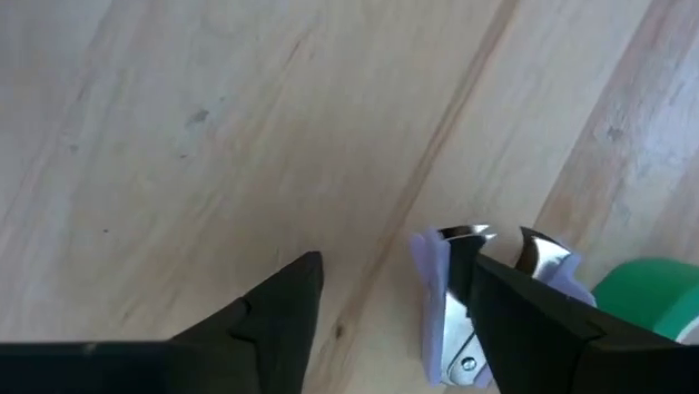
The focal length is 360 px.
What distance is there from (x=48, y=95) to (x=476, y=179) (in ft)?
0.380

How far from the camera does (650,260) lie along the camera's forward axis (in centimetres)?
12.2

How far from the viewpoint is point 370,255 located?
107 mm

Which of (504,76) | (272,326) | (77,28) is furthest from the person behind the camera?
(504,76)

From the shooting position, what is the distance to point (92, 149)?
0.090 meters

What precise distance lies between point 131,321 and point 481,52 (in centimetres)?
12.4

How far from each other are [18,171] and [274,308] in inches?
2.93

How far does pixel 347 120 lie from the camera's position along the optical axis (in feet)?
0.332

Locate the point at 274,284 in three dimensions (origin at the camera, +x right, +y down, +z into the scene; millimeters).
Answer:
(-17, 20, 82)

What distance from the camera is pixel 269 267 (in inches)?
4.01

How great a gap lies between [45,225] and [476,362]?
122 millimetres

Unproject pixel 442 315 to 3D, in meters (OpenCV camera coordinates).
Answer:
(0.026, 0.033, 0.099)

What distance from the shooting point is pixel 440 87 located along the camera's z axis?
0.105 meters

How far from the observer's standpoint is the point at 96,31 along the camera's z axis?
0.287ft

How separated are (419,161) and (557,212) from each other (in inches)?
2.01

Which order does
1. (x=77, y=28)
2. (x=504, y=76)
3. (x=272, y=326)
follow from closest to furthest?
(x=272, y=326) < (x=77, y=28) < (x=504, y=76)

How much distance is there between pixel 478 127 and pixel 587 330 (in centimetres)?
6.5

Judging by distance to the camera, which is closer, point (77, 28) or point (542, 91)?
point (77, 28)

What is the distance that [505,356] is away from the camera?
0.260ft

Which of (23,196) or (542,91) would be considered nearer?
(23,196)

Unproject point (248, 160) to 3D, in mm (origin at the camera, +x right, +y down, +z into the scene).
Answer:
(-27, -10, 98)

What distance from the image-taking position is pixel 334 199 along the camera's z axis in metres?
0.103

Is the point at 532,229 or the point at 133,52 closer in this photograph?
the point at 133,52
